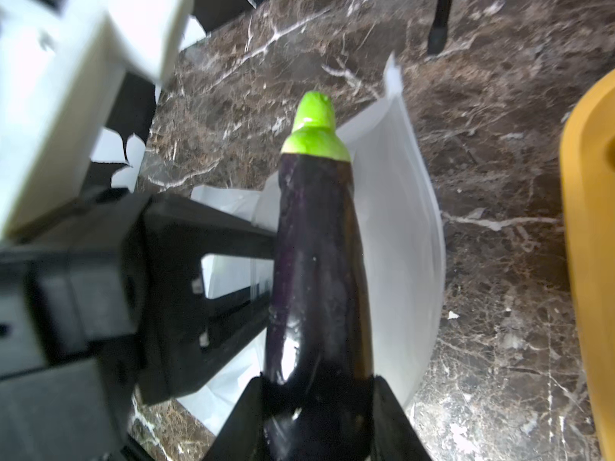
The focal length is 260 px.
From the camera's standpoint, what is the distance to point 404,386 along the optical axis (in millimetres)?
216

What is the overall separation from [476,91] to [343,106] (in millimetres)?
142

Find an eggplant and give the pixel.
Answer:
(318, 259)

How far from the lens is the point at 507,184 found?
211 mm

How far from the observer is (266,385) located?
0.252 feet

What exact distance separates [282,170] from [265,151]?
1.004 ft

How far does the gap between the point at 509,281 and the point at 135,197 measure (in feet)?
0.812

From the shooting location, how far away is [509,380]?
0.182 m

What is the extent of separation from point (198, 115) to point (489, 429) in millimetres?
581

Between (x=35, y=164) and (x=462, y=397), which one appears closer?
(x=35, y=164)

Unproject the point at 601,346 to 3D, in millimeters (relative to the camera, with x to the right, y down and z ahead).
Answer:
(139, 51, 117)

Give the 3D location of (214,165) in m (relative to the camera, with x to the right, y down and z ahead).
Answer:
(-0.154, -0.100, 0.438)

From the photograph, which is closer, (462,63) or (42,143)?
(42,143)

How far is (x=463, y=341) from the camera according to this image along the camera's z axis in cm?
20.2

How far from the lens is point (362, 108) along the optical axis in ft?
1.001

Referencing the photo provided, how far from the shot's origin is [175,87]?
582 mm

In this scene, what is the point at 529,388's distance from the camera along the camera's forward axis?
0.175 metres

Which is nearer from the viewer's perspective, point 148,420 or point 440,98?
point 440,98
